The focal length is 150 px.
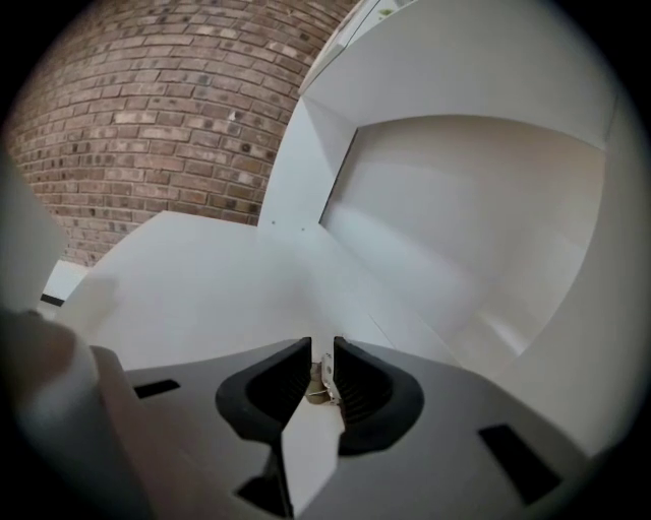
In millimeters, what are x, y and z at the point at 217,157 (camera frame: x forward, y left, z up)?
(452, 412, 407)

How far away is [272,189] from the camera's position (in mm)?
496

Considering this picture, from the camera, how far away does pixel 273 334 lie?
0.670 ft

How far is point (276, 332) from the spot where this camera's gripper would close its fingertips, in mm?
130

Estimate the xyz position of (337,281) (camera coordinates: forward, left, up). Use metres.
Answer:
(0.402, -0.034, -0.049)

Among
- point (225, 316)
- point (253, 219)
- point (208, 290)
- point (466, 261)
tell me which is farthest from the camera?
point (253, 219)

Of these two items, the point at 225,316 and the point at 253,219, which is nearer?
the point at 225,316

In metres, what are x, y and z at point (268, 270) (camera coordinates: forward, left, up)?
(0.339, 0.128, -0.017)

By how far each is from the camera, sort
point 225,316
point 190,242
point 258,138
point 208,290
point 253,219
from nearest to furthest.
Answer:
point 225,316
point 208,290
point 190,242
point 258,138
point 253,219

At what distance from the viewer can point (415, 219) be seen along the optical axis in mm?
362

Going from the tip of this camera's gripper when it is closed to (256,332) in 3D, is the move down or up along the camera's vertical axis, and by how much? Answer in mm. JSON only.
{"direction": "down", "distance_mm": 45}

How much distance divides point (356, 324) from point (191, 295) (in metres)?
0.296

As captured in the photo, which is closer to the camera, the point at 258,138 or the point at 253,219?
the point at 258,138

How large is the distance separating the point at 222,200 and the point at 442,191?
760mm

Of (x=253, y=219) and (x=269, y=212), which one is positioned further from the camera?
(x=253, y=219)

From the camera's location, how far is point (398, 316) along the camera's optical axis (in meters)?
0.284

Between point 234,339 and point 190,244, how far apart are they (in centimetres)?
28.3

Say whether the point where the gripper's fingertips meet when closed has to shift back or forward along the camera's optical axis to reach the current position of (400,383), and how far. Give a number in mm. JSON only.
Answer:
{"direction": "back", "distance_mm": 55}

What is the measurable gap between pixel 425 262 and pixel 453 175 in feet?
0.741

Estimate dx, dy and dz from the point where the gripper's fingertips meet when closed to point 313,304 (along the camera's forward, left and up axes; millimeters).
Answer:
(188, 13, -27)

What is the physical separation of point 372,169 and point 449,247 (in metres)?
0.397

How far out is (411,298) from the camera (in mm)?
351

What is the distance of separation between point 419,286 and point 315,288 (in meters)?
0.252

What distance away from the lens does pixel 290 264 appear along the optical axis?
0.397 metres

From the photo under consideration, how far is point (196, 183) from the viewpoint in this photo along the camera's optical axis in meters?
0.465

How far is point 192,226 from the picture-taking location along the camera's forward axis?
370mm

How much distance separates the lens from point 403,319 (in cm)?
27.4
